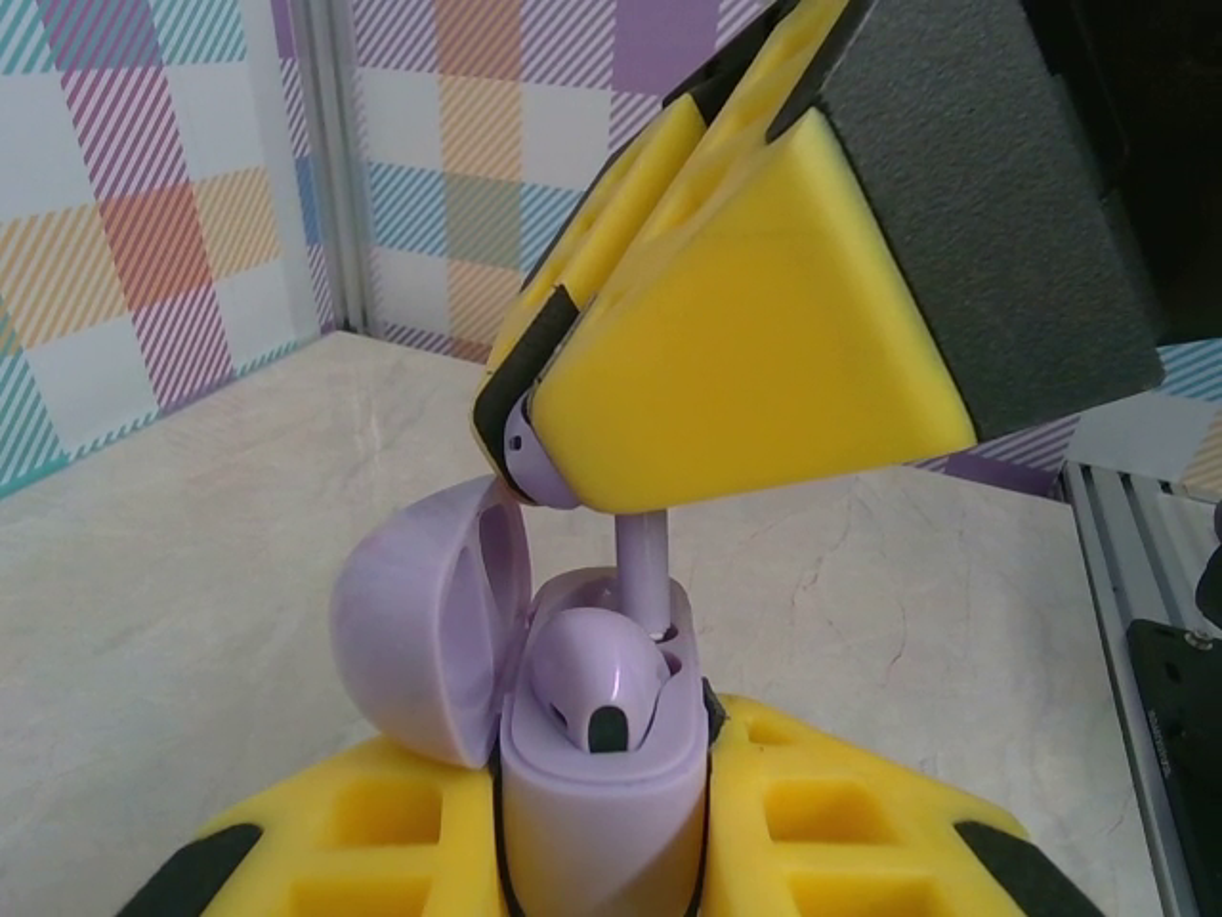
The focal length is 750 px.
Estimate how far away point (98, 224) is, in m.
0.572
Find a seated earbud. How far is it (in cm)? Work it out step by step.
Location: (600, 684)
Endpoints: (545, 623), (648, 725)
Apparent span = √((648 - 545)² + (725 - 623)²) = 145 px
True span ≈ 1.4 cm
Distance = focal length × true span / apparent span = 750 × 1.4 / 145 = 7.2 cm
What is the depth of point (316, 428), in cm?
62.2
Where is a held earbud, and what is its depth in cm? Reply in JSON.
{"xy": [646, 564], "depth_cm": 8.6}
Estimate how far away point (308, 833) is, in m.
0.063
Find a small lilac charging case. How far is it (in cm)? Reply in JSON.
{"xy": [592, 795], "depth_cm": 6.5}
